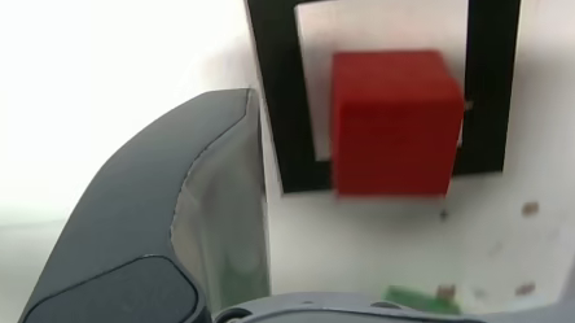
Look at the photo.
- Measure the width of the red cube from the image. Give it in centimetres. Digits only.
= 4.1
